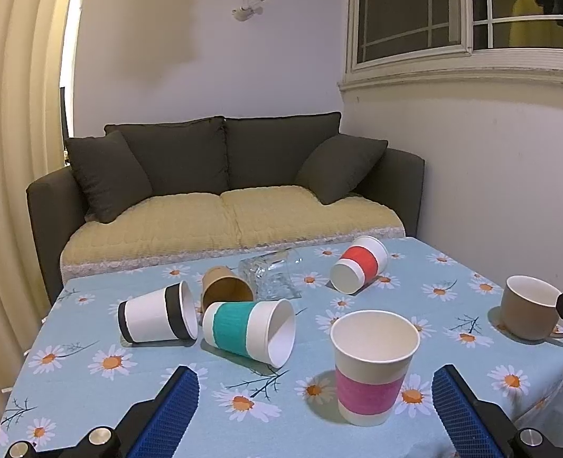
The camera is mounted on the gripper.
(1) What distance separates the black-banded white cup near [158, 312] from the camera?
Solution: 35.7 cm.
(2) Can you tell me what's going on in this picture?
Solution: Several paper cups, some upright and some tipped over, sit on a floral tablecloth in front of a sofa, with gripper fingers at the bottom edge.
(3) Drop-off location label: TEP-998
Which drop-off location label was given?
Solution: TEP-998
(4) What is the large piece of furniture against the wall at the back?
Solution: A dark sofa
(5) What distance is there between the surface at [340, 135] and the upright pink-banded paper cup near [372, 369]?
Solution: 127.1 cm.
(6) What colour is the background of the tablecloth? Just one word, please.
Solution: Blue
